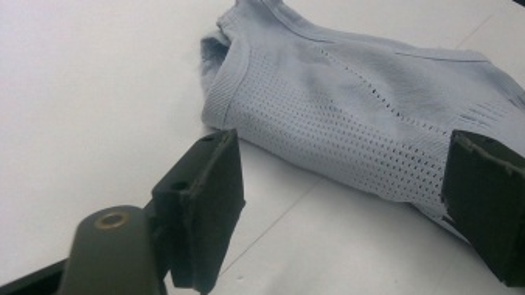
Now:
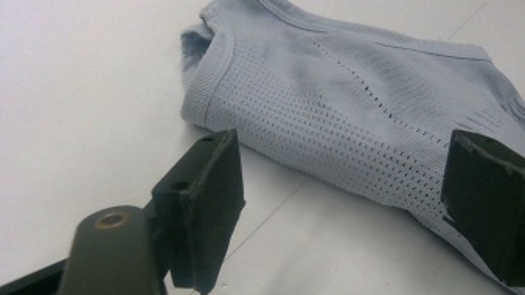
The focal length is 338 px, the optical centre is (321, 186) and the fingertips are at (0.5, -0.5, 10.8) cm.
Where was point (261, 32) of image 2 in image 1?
[273, 42]
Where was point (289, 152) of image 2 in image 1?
[303, 153]
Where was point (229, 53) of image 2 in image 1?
[245, 60]
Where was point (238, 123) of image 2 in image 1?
[255, 125]
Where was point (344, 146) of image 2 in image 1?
[355, 145]
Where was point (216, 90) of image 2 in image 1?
[235, 95]
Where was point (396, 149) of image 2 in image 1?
[405, 144]
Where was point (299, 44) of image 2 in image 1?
[308, 53]
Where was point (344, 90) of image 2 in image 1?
[352, 94]
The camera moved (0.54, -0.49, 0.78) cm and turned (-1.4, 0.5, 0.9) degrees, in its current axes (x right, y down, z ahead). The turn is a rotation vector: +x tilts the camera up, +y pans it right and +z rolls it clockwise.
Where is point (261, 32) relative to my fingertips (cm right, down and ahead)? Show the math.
In image 1: (273, 42)
Lens distortion: small
With the camera's turn undone = (273, 42) rotated by (1.4, -0.5, -0.9) degrees = (267, 33)
Shift in x = 267 - 261 = 6 px, too small to triangulate
Depth ≈ 22.4 cm
Right of the camera = (x - centre x) × depth / focal length = (261 - 321) × 22.4 / 338 = -4.0 cm
Down from the camera = (y - centre y) × depth / focal length = (32 - 186) × 22.4 / 338 = -10.2 cm
Offset = (right, down, depth) - fingertips = (-4.0, -10.2, 22.4) - (0.5, -0.5, 10.8) = (-4.5, -9.7, 11.6) cm
Would closing now pinch that exact spot? no
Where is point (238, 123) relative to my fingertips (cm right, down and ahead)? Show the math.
In image 1: (255, 125)
Lens distortion: small
With the camera's turn undone = (255, 125) rotated by (1.4, -0.5, -0.9) degrees = (251, 117)
Shift in x = 251 - 238 = 13 px
Pixels from centre = 251 - 321 = -70 px
Depth = (focal length × move right - pixels from centre × move ahead) / shift = (338 × 0.54 - (-70) × 0.78) / 13 = (182.52 - (-54.6)) / 13 = 237.12 / 13 = 18.2 cm
Right of the camera = (x - centre x) × depth / focal length = (238 - 321) × 18.2 / 338 = -4.5 cm
Down from the camera = (y - centre y) × depth / focal length = (123 - 186) × 18.2 / 338 = -3.4 cm
Offset = (right, down, depth) - fingertips = (-4.5, -3.4, 18.2) - (0.5, -0.5, 10.8) = (-5.0, -2.9, 7.4) cm
Would closing now pinch that exact spot? no
